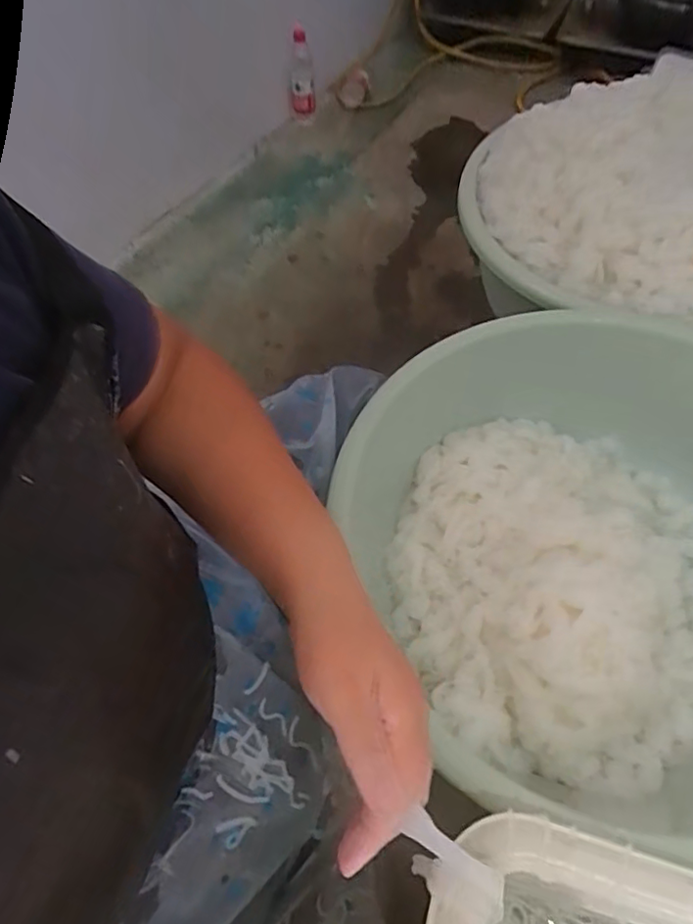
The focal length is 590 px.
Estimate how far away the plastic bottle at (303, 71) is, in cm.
157.9
